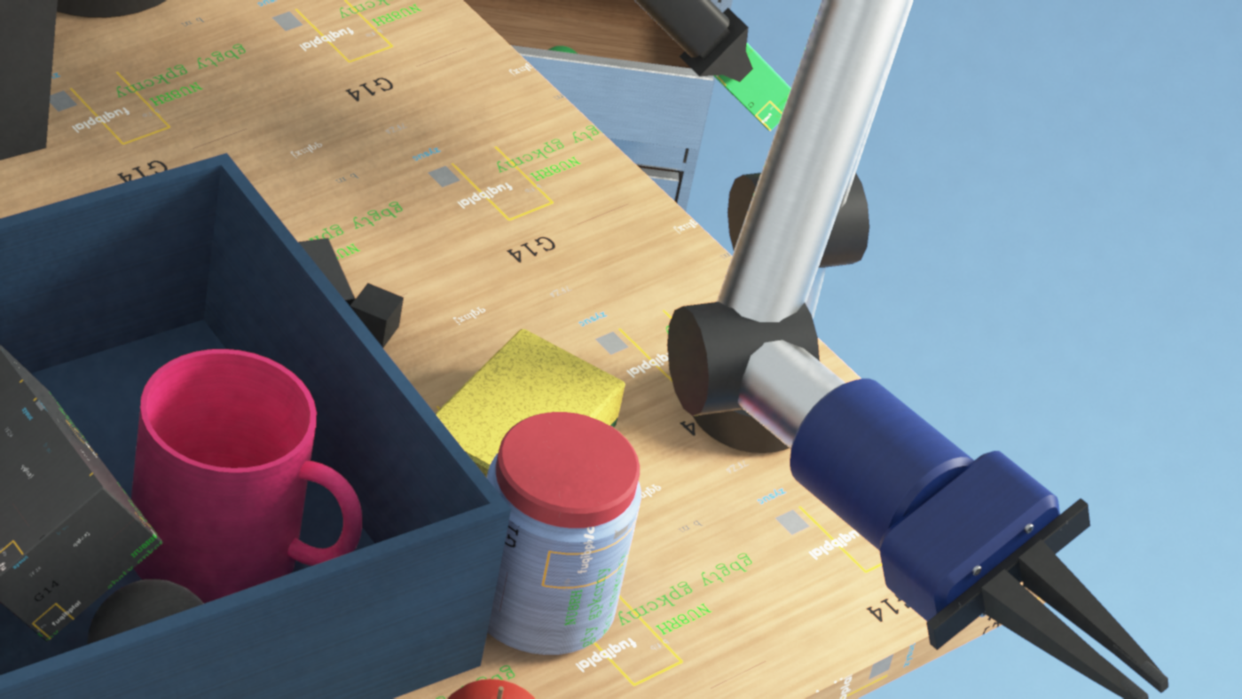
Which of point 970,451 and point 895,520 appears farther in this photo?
point 970,451

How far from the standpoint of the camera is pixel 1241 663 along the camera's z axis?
3505 mm

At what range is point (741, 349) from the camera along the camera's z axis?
2004 millimetres

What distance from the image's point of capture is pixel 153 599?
2028 mm

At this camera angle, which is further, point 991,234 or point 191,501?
point 991,234

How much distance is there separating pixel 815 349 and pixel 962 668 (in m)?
1.470

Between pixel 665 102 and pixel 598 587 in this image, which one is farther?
pixel 665 102

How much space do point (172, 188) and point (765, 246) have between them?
366mm

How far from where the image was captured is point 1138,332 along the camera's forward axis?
12.488ft

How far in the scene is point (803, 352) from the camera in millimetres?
2009

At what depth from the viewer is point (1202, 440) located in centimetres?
370.9

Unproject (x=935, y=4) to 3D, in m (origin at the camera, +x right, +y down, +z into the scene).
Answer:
(0.325, -0.356, 4.132)

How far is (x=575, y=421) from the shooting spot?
2.107m

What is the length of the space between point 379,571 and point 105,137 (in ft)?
1.574

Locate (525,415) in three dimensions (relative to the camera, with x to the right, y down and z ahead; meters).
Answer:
(-0.053, 0.037, 2.218)

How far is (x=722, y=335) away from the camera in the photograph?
6.573 feet

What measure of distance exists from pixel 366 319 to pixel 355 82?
0.233 metres

